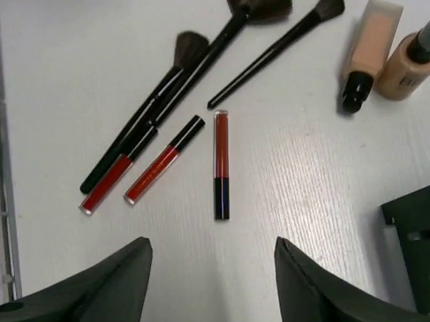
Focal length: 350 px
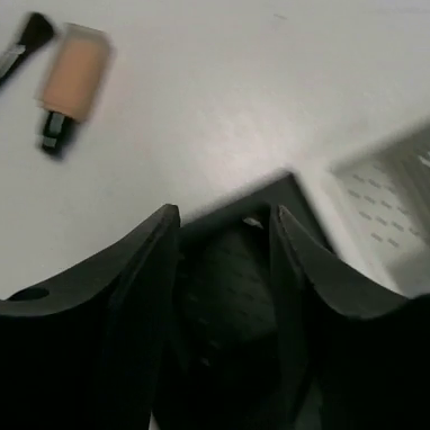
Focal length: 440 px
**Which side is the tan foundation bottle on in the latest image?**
left

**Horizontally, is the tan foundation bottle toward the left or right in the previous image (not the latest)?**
right

